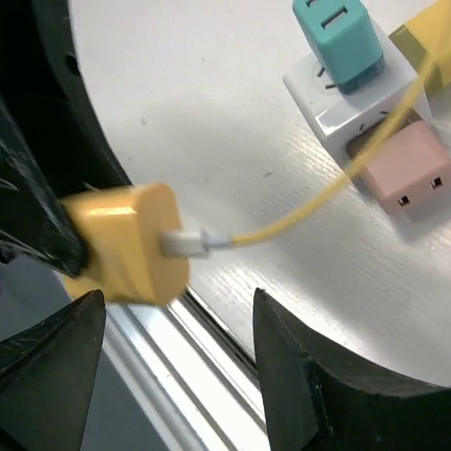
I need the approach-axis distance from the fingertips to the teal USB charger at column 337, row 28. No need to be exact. roughly 12 centimetres
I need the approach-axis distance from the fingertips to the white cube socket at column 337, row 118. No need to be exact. roughly 12 centimetres
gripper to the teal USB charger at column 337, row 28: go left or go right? right
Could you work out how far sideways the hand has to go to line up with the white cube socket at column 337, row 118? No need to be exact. 9 centimetres to the right
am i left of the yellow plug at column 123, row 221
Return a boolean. false
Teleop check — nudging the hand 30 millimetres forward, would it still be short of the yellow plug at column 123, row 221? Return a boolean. false
